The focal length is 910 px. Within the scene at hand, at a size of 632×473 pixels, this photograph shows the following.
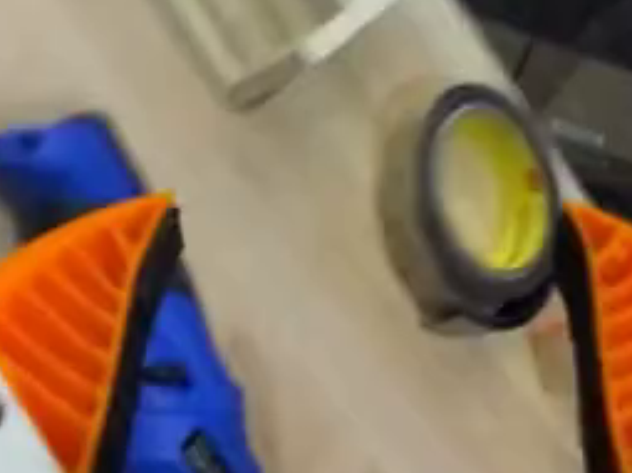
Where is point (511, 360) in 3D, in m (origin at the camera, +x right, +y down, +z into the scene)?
(0.098, 0.062, 0.455)

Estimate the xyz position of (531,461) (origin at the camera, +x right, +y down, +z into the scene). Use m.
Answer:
(0.106, 0.110, 0.450)

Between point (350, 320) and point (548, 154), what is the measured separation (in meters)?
0.17

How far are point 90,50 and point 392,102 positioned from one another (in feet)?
0.52

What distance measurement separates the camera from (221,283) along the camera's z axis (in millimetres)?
353

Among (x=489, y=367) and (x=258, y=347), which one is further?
(x=489, y=367)

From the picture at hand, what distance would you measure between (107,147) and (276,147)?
10.5 cm

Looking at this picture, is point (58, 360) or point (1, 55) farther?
point (1, 55)

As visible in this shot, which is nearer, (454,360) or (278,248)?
(278,248)

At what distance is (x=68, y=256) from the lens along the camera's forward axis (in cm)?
16.1

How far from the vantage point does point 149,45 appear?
349 mm

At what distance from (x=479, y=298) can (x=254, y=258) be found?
0.361 ft

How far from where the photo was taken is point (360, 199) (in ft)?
1.34

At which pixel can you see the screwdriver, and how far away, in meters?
(197, 407), 0.289 meters

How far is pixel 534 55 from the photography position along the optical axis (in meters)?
1.88

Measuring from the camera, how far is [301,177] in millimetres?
389

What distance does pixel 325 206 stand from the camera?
394 mm

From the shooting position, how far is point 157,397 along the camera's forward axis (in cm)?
28.4
